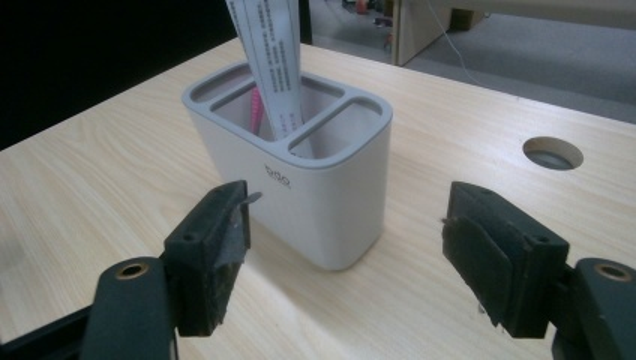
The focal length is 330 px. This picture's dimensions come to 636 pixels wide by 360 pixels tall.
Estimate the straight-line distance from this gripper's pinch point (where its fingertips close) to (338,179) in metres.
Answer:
0.06

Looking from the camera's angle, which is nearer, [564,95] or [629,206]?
[629,206]

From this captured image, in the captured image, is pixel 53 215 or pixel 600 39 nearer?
pixel 53 215

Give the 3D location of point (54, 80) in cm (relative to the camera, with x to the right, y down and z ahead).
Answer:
(-41.5, -15.7, 51.2)

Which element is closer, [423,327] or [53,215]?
[423,327]

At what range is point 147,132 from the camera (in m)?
0.41

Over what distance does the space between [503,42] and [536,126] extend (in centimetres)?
186.6

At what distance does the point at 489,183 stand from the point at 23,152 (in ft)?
1.81

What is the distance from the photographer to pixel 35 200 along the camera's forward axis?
347mm

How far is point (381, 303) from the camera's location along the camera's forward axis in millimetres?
229

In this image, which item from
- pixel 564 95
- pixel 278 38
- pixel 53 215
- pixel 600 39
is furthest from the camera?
pixel 600 39

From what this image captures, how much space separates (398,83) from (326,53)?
5.75 inches

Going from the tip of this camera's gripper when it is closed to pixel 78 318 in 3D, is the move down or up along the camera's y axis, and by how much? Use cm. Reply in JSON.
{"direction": "down", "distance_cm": 1.9}

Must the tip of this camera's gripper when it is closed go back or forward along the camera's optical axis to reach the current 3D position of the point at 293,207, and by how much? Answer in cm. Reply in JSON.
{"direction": "forward", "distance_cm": 9.6}

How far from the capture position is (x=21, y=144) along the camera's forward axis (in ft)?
1.41

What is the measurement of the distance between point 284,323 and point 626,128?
1.246 feet

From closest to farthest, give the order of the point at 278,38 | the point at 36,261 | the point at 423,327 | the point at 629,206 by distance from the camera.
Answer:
the point at 278,38 → the point at 423,327 → the point at 629,206 → the point at 36,261

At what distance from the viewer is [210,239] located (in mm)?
70

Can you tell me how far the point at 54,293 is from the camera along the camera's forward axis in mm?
264

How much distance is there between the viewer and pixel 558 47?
175.1 cm

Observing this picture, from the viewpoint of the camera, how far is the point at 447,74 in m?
1.67

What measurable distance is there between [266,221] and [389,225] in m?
0.10

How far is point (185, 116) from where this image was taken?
1.419 feet

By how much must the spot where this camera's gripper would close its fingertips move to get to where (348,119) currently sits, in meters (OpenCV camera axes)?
(0.012, -0.047, 0.108)

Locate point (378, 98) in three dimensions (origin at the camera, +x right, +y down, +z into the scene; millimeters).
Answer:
(39, -51, 205)

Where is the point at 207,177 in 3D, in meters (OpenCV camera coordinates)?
(-0.115, -0.002, 0.341)

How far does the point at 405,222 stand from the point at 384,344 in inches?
3.95
